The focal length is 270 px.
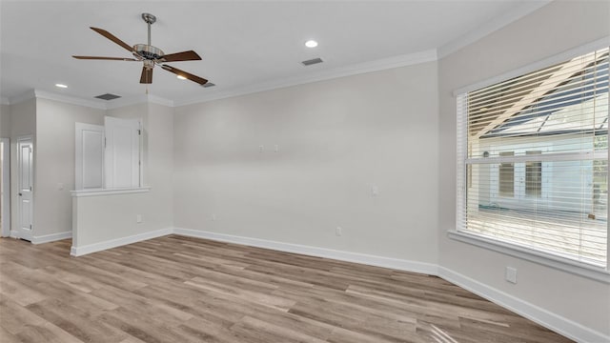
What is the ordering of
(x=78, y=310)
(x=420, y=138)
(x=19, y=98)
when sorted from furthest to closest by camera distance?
1. (x=19, y=98)
2. (x=420, y=138)
3. (x=78, y=310)

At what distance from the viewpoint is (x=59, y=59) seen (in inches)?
138

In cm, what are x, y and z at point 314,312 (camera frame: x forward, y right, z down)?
(248, 8, 131)

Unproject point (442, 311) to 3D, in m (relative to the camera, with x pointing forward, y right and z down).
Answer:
(2.49, 1.28, 1.30)

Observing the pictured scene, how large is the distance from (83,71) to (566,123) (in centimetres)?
582

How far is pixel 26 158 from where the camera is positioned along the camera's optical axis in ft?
17.0

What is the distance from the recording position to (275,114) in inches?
175

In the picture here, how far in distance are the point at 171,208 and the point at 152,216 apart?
0.38 metres

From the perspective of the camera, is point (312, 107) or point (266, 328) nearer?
point (266, 328)

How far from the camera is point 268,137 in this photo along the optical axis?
453 cm

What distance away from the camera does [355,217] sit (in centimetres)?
381

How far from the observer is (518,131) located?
2521mm

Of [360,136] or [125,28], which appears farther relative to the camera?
[360,136]

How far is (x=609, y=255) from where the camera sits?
188 cm

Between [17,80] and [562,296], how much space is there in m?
7.44

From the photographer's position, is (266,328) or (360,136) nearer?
(266,328)

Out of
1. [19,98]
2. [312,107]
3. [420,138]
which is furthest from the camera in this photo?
[19,98]

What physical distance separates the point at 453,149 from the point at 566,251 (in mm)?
1367

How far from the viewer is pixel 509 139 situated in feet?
8.50

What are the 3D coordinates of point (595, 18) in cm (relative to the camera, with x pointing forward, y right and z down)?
(196, 212, -112)

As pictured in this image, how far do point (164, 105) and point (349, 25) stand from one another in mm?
4332

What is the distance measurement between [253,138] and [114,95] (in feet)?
10.0

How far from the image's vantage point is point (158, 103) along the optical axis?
5.39 m
